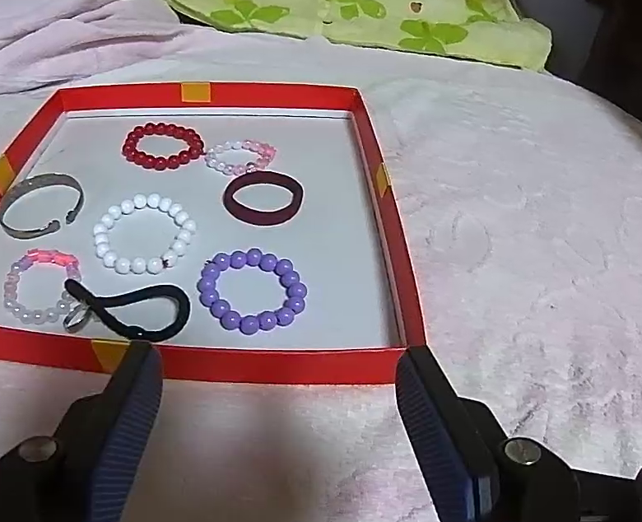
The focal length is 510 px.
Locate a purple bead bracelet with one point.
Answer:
[254, 290]

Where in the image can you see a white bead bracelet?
(145, 234)

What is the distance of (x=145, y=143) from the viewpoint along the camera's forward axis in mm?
368

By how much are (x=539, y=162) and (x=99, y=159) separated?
0.380 meters

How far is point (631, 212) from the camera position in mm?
393

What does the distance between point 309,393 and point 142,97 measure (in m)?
0.300

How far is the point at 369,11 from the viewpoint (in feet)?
2.275

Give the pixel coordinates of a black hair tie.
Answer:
(143, 308)

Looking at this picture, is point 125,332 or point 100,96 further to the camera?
point 100,96

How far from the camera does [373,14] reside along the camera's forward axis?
69.0 cm

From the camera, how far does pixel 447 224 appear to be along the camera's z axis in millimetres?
341

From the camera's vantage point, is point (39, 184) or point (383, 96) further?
point (383, 96)

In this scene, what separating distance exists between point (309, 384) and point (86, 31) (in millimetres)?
483

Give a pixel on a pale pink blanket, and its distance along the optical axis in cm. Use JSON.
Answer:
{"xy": [555, 298], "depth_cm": 30.5}

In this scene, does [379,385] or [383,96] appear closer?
[379,385]

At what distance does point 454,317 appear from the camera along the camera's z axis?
28.1 cm

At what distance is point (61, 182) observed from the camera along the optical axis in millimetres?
323

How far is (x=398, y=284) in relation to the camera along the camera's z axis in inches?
10.76

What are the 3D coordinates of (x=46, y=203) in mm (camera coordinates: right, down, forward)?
(-186, -37, 307)

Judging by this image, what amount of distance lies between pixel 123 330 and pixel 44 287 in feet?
0.204

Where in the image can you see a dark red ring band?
(262, 199)

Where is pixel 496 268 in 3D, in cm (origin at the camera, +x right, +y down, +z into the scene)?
(11.5, 0.6, 31.7)

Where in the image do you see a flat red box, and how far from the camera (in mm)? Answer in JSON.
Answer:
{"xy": [184, 364], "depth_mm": 218}
